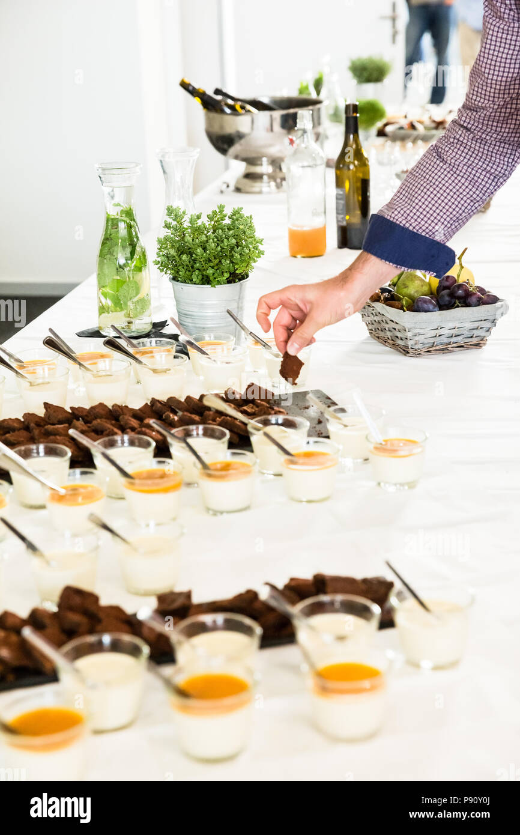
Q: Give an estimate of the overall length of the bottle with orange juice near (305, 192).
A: 0.9 ft
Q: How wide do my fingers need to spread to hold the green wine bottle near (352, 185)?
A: 0.2 ft
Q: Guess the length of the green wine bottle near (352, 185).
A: 0.9 ft
